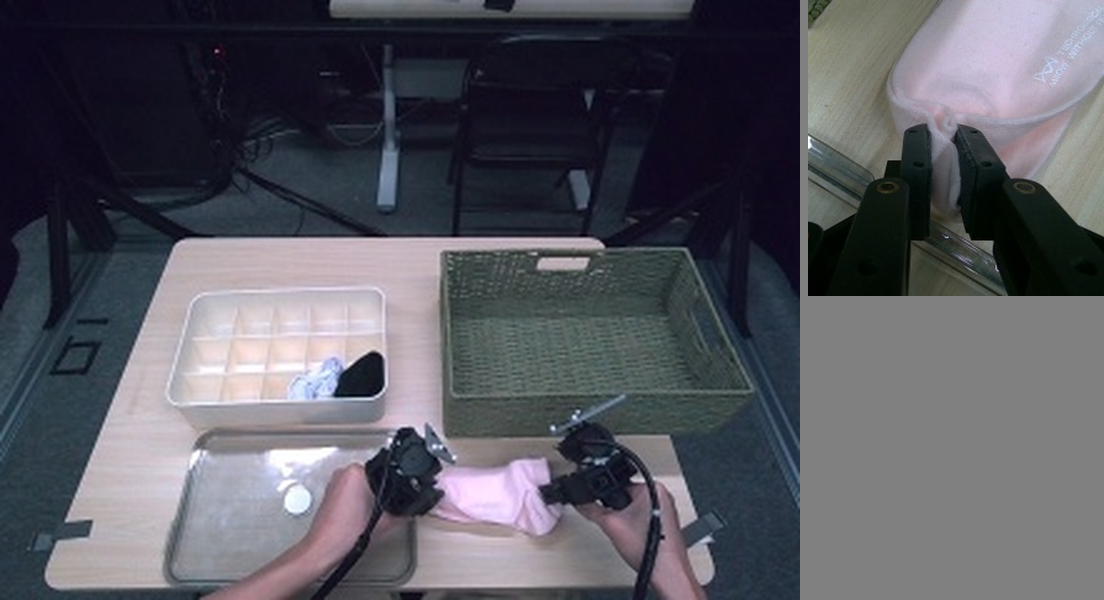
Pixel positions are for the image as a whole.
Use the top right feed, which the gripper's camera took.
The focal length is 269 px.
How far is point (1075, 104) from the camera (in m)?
0.12
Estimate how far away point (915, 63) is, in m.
0.11
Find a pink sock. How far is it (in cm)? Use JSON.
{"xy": [1007, 68], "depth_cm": 11.3}
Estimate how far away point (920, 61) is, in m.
0.11
